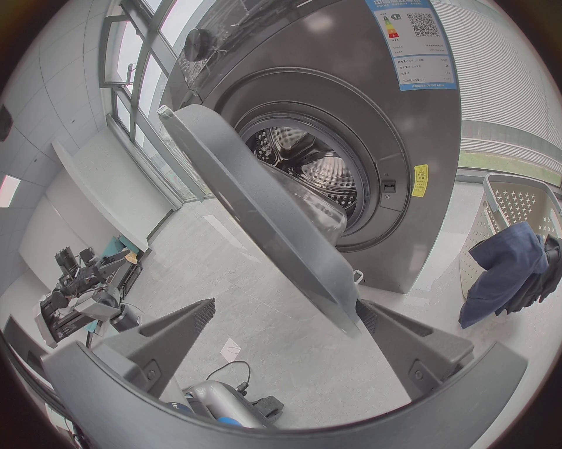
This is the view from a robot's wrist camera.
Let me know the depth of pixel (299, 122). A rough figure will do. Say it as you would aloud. one hundred eighty-nine millimetres
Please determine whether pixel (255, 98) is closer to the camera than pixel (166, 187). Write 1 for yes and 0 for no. 1
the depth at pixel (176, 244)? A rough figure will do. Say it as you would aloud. one thousand seven hundred forty-three millimetres
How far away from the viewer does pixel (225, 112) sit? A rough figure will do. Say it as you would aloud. two hundred twenty-seven millimetres
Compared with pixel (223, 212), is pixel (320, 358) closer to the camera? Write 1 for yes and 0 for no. 1
